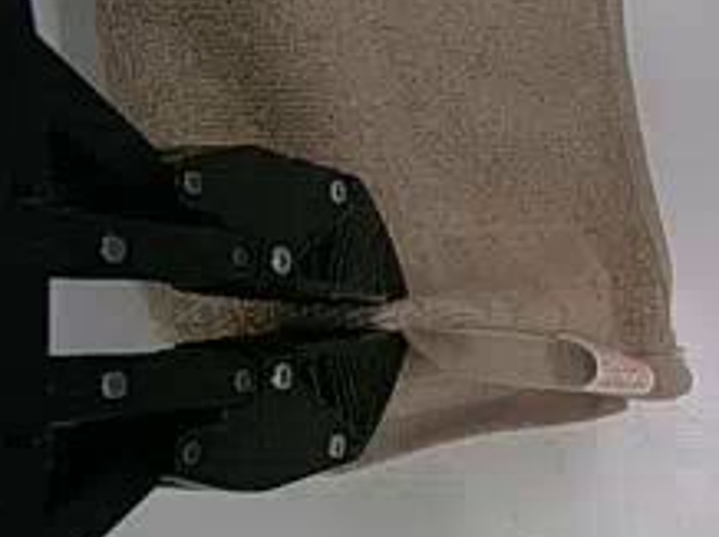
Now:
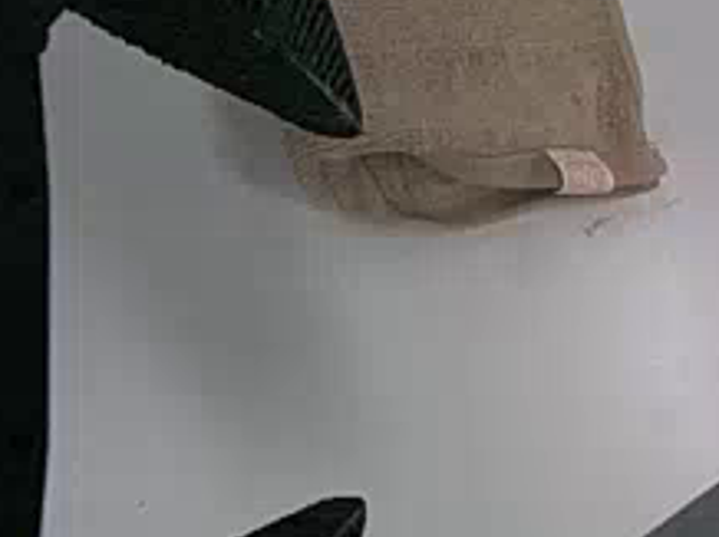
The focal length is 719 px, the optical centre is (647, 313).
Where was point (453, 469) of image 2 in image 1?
out of view
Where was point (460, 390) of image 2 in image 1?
out of view
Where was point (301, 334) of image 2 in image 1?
out of view
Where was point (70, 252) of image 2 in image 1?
out of view
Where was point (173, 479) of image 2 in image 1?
out of view
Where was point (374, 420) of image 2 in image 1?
out of view
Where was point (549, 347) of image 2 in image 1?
out of view
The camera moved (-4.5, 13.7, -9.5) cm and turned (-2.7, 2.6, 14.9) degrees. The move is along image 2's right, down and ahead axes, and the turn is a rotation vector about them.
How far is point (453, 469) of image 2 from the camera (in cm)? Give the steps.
In image 1: out of view, so can't triangulate
Estimated depth ≈ 27.2 cm
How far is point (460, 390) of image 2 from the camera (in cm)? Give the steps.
In image 1: out of view, so can't triangulate
Estimated depth ≈ 27.9 cm
